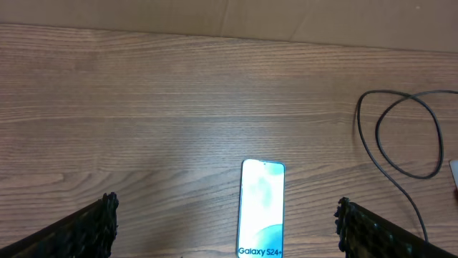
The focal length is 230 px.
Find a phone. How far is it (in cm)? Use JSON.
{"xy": [260, 239], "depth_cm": 37.5}
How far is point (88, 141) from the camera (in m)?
0.372
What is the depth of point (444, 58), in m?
0.554
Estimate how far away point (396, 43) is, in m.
0.516
